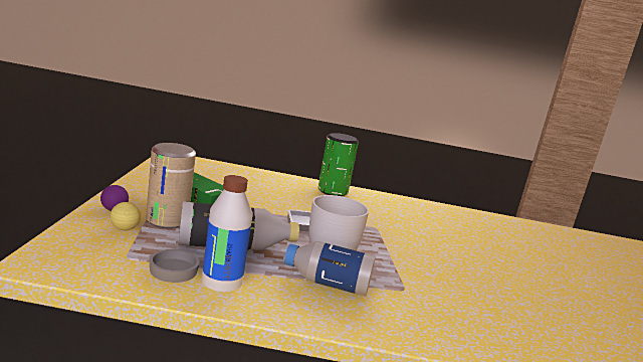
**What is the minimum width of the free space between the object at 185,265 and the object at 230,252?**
0.6 centimeters

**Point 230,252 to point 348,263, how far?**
15.8 centimeters

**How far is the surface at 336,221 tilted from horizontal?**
89 deg

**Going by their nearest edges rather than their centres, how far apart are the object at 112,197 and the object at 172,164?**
3.6 centimeters

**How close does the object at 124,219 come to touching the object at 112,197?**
3.1 centimeters

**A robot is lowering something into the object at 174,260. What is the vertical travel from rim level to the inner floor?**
1.2 centimeters

